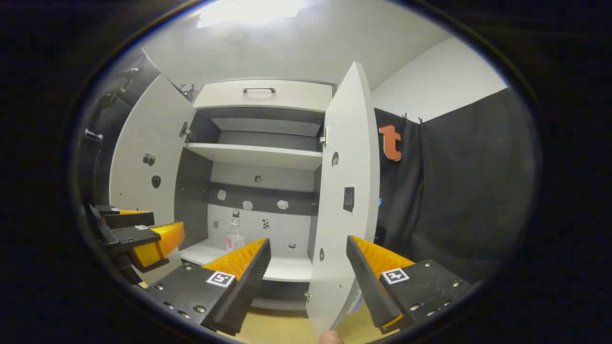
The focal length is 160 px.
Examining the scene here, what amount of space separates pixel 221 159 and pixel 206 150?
13.9 cm

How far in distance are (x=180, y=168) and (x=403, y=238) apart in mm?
1304

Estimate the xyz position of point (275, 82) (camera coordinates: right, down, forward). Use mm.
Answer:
(-118, -392, 468)

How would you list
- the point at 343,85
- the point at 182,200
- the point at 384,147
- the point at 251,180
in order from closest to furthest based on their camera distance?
1. the point at 343,85
2. the point at 182,200
3. the point at 251,180
4. the point at 384,147

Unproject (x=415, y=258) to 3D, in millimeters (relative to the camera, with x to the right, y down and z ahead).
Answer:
(770, 670, 742)

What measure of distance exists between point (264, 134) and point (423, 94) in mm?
1451

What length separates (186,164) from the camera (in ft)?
1.429

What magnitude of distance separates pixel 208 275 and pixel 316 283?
0.423m

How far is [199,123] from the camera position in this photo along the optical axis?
0.460m

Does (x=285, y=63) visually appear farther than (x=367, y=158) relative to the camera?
Yes

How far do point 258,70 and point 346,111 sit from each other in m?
1.990

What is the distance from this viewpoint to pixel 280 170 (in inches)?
28.67

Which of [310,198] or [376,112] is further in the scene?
[376,112]

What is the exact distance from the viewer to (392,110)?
137.5 centimetres

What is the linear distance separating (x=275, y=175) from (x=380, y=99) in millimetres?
1802

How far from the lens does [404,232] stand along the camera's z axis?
33.03 inches

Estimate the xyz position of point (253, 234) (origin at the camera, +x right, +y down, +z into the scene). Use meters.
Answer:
(-0.261, 0.326, 0.665)

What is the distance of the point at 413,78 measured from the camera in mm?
1010

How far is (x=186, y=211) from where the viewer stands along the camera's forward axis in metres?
0.442

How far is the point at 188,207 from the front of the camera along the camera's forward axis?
0.461 m

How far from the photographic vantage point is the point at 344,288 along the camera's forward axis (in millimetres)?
186

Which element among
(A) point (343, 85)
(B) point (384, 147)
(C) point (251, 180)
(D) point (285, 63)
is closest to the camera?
(A) point (343, 85)

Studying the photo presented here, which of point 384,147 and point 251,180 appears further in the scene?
point 384,147
